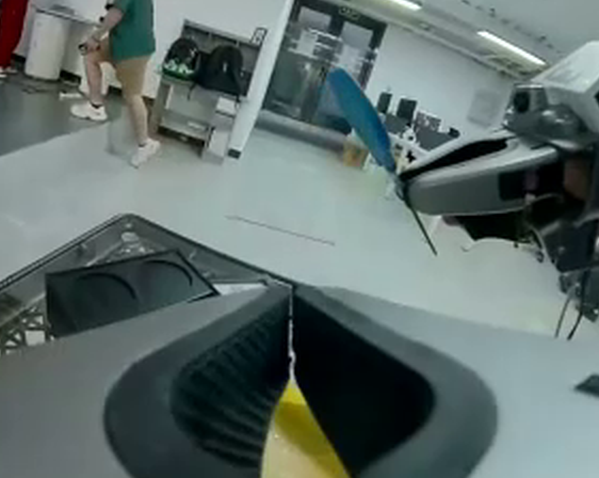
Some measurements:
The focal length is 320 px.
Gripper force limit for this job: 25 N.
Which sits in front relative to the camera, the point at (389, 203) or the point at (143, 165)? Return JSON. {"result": "point at (143, 165)"}
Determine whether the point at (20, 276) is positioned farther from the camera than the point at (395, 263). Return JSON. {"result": false}
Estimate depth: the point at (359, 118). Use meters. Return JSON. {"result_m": 0.18}
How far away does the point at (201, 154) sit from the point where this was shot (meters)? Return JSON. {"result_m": 3.07}
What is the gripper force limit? 25 N
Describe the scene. A robot gripper with dark jaws holds something yellow in a bright indoor room with a pale floor. Another robot gripper on the right holds a long blue object. In the background, a person stands near a shelf with bags on it.
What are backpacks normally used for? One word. Carrying
